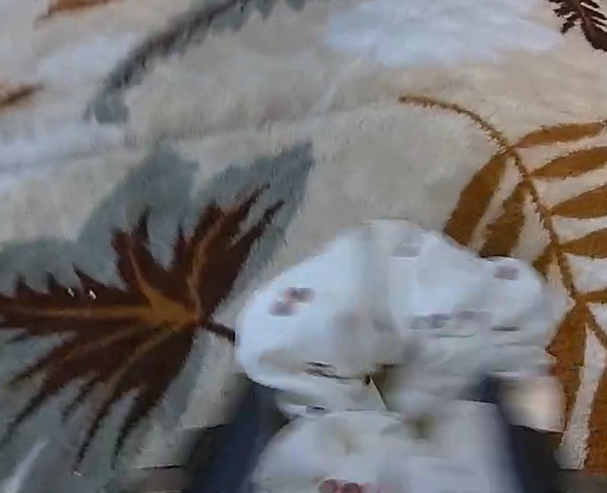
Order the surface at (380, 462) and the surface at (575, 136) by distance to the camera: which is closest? The surface at (380, 462)
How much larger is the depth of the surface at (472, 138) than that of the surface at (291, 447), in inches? Approximately 3in
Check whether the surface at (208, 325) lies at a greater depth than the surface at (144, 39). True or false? False
